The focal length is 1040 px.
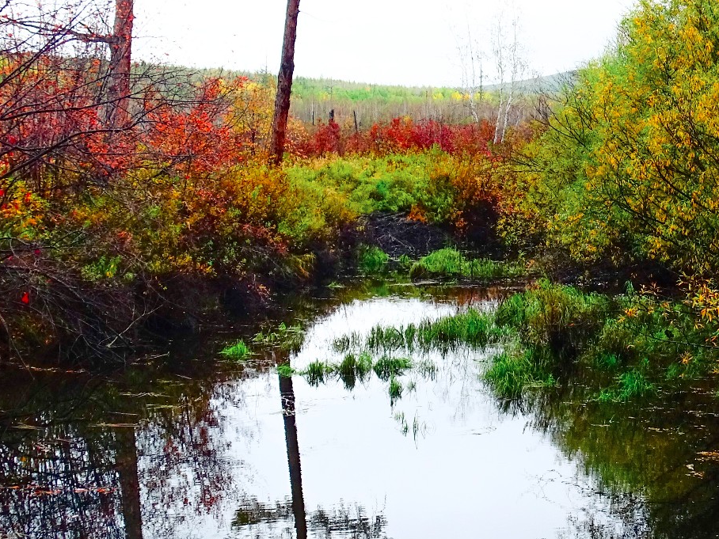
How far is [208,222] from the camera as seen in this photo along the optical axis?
16.5 metres

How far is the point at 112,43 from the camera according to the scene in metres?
11.9

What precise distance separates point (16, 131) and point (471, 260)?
14915 millimetres

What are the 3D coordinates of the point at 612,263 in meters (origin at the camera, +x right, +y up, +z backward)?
(4.38, 0.11, -17.73)

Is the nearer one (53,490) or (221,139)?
(53,490)

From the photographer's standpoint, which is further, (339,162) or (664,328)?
(339,162)

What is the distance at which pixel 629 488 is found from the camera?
8895mm

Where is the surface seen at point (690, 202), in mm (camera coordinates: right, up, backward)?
(3936, 807, -12101)

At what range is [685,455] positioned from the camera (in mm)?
9613

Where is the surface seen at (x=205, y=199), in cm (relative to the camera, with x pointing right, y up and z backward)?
(-226, 103, -1615)

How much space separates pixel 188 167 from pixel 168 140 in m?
0.47

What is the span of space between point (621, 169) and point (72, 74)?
23.9 ft

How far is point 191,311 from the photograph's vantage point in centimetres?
1612

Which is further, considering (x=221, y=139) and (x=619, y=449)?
(x=221, y=139)

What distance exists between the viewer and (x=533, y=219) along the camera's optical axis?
71.6 feet

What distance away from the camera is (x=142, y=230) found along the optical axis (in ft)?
48.7

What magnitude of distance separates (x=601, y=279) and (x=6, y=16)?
466 inches

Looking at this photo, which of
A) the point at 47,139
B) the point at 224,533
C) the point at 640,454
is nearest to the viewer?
the point at 224,533

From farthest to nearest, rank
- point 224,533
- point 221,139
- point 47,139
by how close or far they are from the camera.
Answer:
point 221,139 > point 47,139 > point 224,533

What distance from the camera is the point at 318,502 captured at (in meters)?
8.83

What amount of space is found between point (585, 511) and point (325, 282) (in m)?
14.4

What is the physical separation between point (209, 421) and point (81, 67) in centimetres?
431

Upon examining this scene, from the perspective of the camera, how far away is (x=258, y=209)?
58.6ft
